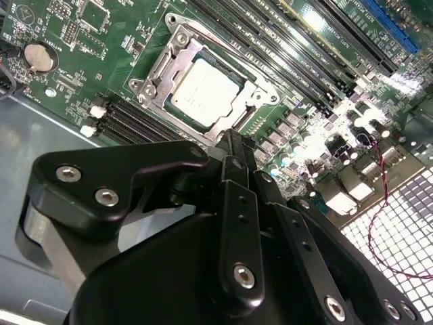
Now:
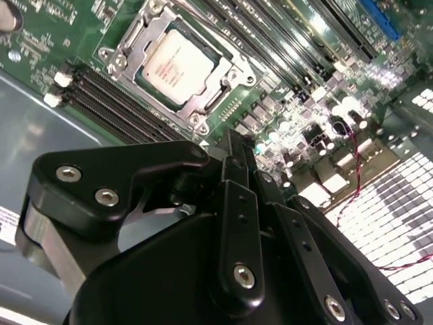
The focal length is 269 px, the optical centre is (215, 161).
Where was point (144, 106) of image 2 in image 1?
[173, 130]
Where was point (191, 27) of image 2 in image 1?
[216, 55]
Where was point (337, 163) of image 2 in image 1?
[362, 171]
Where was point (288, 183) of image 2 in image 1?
[314, 192]
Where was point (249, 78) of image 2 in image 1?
[272, 97]
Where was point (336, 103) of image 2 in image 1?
[358, 115]
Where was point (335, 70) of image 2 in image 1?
[356, 85]
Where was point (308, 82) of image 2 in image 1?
[330, 98]
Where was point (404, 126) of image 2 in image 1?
[426, 133]
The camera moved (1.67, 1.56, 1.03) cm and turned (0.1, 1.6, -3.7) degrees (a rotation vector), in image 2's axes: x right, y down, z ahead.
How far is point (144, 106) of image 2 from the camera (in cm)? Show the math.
Same point in image 1: (173, 130)
Lens distortion: small
Corrected for the turn = (173, 130) rotated by (-0.1, -1.6, 3.7) degrees = (167, 127)
Shift in x = 167 − 144 = 23 px
Pixels from centre = 167 − 215 = -48 px
Depth = (focal length × move right − pixels from centre × move ahead) ÷ shift = (269 × 1.67 − (-48) × 1.03) ÷ 23 = (449.23 − (-49.44)) ÷ 23 = 498.67 ÷ 23 = 21.7 cm
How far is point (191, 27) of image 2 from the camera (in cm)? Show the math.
Same point in image 1: (216, 55)
Lens distortion: small
Corrected for the turn = (216, 55) rotated by (-0.1, -1.6, 3.7) degrees = (215, 56)
Shift in y = 56 − 27 = 29 px
Pixels from centre = 56 − 161 = -105 px
Depth = (focal length × move down − pixels from centre × move ahead) ÷ shift = (269 × 1.56 − (-105) × 1.03) ÷ 29 = (419.64 − (-108.15)) ÷ 29 = 527.79 ÷ 29 = 18.2 cm
